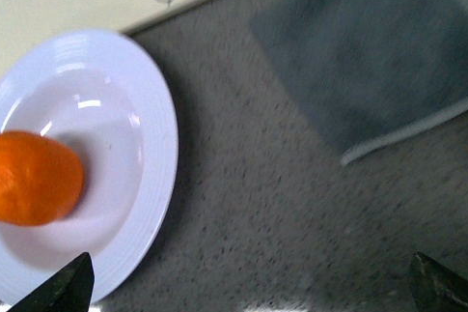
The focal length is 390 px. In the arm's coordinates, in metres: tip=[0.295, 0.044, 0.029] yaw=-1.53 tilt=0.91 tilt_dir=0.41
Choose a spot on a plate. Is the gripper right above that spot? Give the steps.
Plate: at (149, 133)
Spot straight below the gripper: (328, 282)
Gap right in the image ≈ -0.110 m
Gap up in the image ≈ 0.101 m
Image right, in the arm's axes = (cos(yaw), sin(yaw)) = (cos(-1.53), sin(-1.53)) = (0.041, -0.999)
Image up, in the arm's axes = (-sin(yaw), cos(yaw)) = (0.999, 0.041)
Move = gap right × image right + gap up × image up = -0.110 × (0.041, -0.999) + 0.101 × (0.999, 0.041) = (0.096, 0.114) m
Goal = tip + move = (0.295, 0.044) + (0.096, 0.114) = (0.391, 0.158) m
Distance to move = √(0.096² + 0.114²) = 0.149 m
Lined up (within 0.02 m)? 0.149 ≥ 0.02, so no
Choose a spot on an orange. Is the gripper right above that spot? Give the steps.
Orange: at (26, 179)
Spot straight below the gripper: (328, 282)
Gap right in the image ≈ -0.184 m
Gap up in the image ≈ 0.067 m
Image right, in the arm's axes = (cos(yaw), sin(yaw)) = (cos(-1.53), sin(-1.53)) = (0.041, -0.999)
Image up, in the arm's axes = (-sin(yaw), cos(yaw)) = (0.999, 0.041)
Move = gap right × image right + gap up × image up = -0.184 × (0.041, -0.999) + 0.067 × (0.999, 0.041) = (0.059, 0.187) m
Goal = tip + move = (0.295, 0.044) + (0.059, 0.187) = (0.354, 0.231) m
Distance to move = √(0.059² + 0.187²) = 0.196 m
Lined up (within 0.02 m)? 0.196 ≥ 0.02, so no
